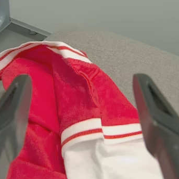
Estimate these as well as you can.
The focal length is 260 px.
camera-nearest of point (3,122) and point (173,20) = Point (3,122).
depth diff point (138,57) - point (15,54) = 155 millimetres.
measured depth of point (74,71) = 230 millimetres.
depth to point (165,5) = 653 millimetres.
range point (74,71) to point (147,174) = 109 millimetres.
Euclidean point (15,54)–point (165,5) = 495 millimetres.
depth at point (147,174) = 228 millimetres.
